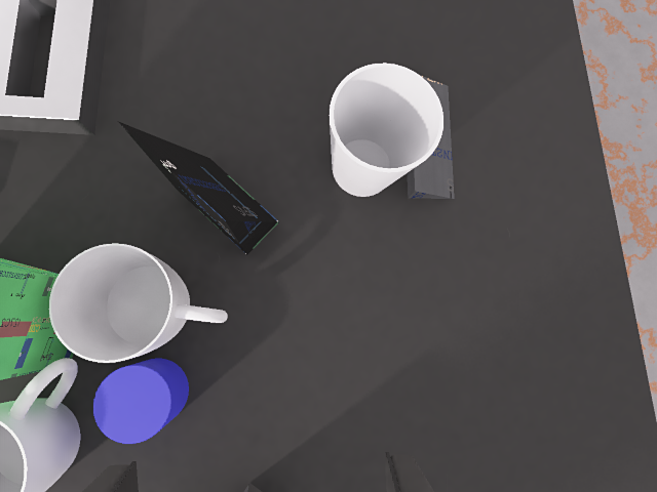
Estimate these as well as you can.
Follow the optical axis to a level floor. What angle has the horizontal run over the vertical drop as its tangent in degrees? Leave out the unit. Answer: 10
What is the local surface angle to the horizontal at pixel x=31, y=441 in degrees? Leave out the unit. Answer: 90
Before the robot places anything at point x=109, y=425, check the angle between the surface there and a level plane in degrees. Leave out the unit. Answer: 0
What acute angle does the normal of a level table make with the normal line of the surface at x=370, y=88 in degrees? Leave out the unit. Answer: 83
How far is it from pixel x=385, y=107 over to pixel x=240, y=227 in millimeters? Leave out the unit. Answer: 165
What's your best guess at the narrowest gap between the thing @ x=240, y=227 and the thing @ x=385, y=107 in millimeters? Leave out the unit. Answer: 66
